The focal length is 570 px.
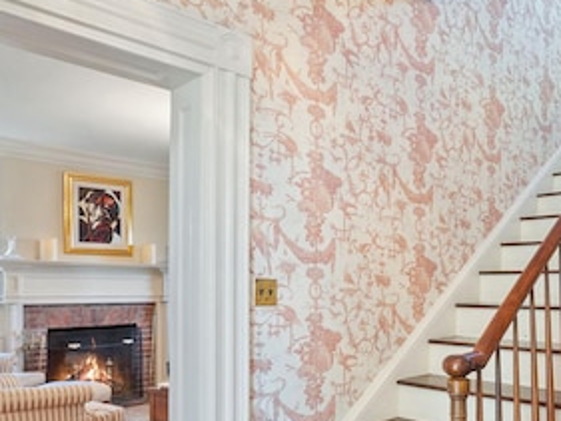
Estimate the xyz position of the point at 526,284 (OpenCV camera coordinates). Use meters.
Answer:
(0.83, 0.25, 1.82)

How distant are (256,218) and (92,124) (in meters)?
3.33

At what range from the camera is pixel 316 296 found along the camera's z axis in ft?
7.79

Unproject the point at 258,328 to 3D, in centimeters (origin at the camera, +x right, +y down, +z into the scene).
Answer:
(-8, 45, 219)

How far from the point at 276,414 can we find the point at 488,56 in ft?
8.20

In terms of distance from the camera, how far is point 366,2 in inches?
107

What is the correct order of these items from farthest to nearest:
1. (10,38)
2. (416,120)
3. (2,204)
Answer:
(2,204)
(416,120)
(10,38)

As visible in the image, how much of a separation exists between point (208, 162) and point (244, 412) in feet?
2.98

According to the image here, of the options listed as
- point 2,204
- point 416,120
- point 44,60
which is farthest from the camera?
point 2,204

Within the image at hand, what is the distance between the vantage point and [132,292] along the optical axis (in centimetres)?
633

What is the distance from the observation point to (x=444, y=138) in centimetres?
308

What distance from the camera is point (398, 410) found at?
8.54ft

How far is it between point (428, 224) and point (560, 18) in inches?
96.0

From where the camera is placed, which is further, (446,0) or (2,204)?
(2,204)

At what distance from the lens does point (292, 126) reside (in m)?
2.38

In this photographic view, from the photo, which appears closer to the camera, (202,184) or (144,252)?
(202,184)

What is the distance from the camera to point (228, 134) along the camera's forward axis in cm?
215

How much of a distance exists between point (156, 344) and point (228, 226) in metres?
4.68

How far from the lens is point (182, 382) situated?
2116mm

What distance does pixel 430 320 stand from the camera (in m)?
2.83

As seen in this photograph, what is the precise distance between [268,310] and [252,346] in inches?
6.0

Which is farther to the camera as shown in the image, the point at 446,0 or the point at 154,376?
the point at 154,376

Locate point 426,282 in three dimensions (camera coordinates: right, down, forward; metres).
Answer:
(0.76, 0.37, 2.88)
